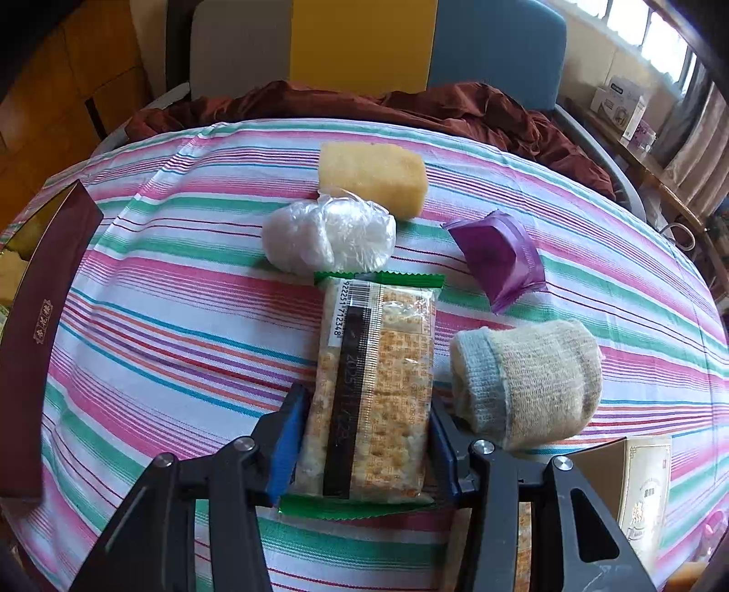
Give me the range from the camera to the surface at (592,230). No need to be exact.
8 in

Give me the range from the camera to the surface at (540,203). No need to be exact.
8 in

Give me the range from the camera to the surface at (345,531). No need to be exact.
4 in

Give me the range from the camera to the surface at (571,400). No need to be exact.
3 in

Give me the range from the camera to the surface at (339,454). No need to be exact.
4 in

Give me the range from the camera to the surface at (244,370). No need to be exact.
5 in

